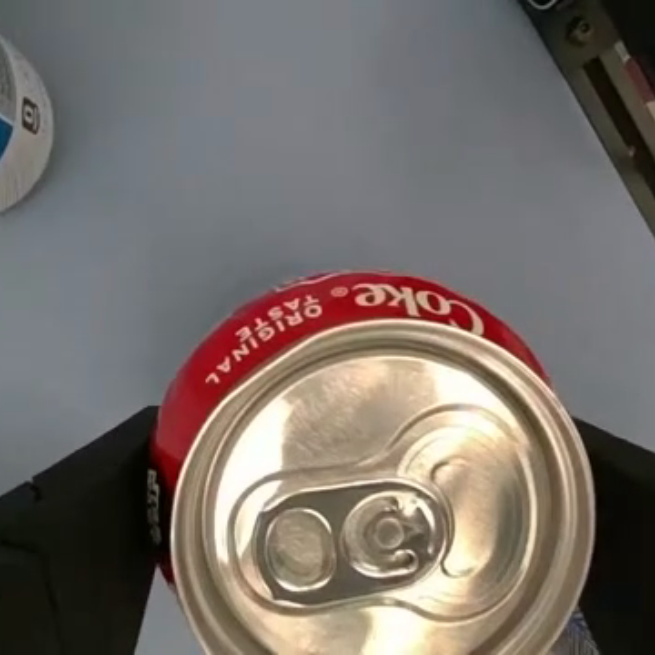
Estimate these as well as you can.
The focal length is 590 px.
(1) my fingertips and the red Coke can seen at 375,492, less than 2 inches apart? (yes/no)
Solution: yes
